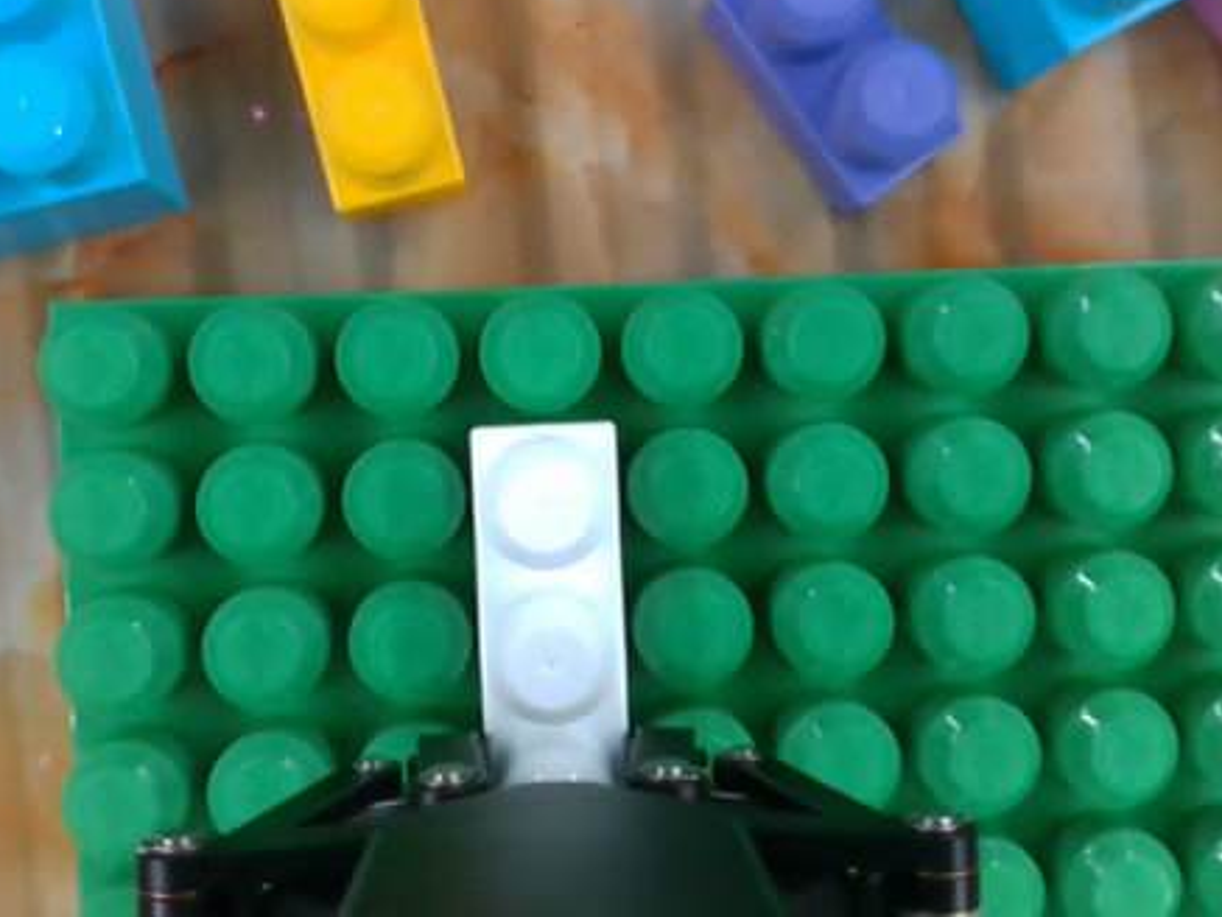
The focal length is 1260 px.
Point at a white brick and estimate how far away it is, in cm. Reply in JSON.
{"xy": [552, 577], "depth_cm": 17.8}
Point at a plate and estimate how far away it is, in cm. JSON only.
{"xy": [1058, 608], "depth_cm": 22.9}
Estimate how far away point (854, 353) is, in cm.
22.0
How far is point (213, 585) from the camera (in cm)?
22.4
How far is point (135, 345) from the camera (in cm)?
21.6
